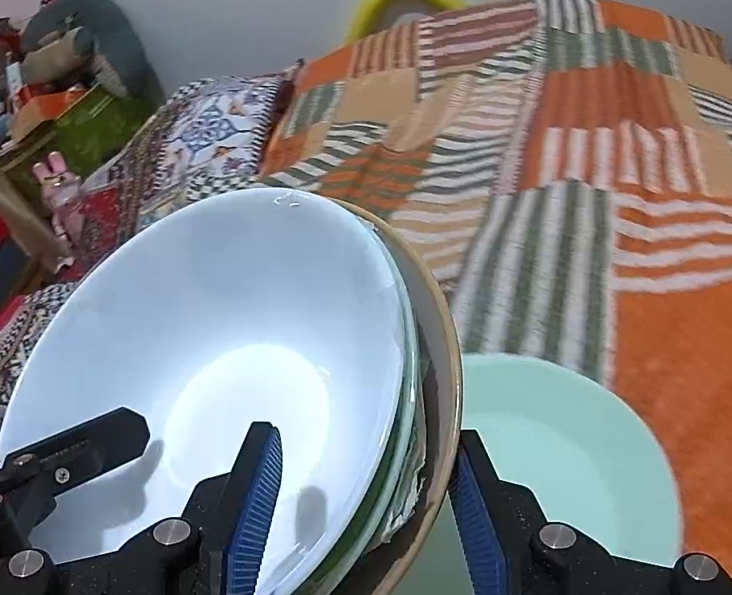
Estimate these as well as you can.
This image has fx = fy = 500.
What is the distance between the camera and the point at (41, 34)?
It's about 132.3 centimeters away.
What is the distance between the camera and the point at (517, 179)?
It's about 39.1 centimeters away.
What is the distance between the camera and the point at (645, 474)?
It's about 17.9 centimeters away.
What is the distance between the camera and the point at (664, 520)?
It's about 16.0 centimeters away.
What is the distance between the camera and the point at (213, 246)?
It's about 16.8 centimeters away.
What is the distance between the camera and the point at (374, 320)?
It's about 12.8 centimeters away.
